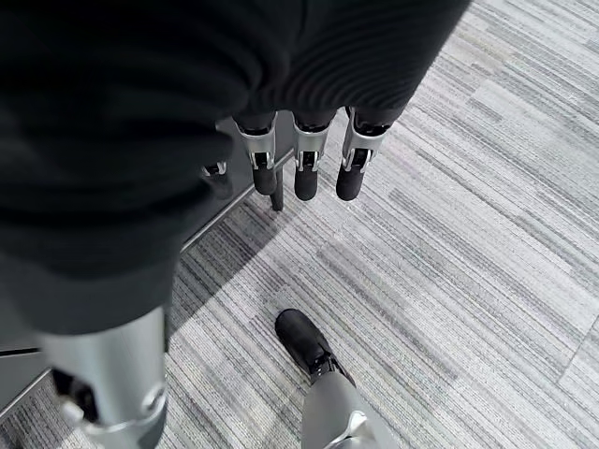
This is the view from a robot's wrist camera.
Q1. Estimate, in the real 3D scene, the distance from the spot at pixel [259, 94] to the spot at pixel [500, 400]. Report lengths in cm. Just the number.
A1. 63.9

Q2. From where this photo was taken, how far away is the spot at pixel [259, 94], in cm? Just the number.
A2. 7.7

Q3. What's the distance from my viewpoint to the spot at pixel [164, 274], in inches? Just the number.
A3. 2.7

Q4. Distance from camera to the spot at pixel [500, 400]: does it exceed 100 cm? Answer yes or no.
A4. No.

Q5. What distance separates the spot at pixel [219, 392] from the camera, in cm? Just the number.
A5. 52.6

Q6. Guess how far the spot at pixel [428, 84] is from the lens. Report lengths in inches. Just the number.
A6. 27.5

